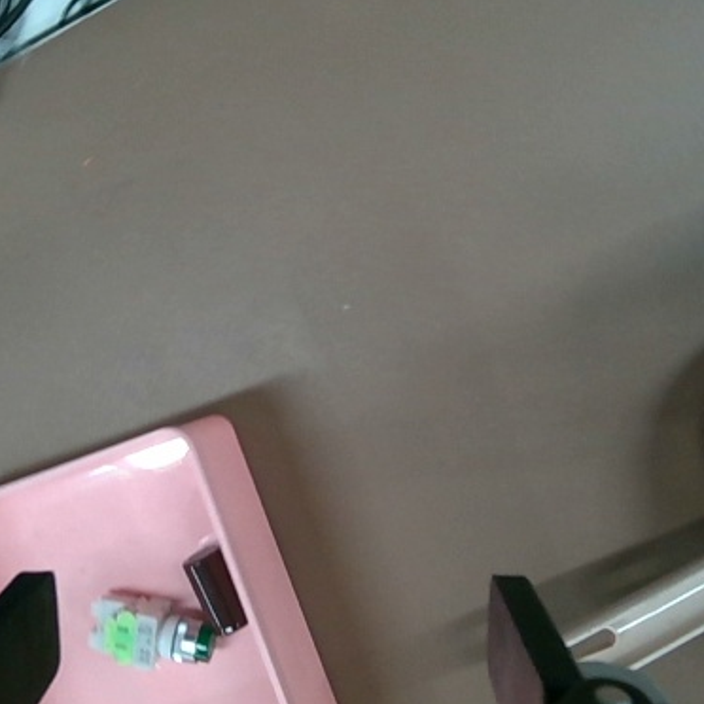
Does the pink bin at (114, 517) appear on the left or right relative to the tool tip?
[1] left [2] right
1
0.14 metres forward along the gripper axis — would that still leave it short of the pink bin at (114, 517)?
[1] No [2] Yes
2
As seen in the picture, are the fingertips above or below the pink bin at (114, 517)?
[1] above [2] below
2
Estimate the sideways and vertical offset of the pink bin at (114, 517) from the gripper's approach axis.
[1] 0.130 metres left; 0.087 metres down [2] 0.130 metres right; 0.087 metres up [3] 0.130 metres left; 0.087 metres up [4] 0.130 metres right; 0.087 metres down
1
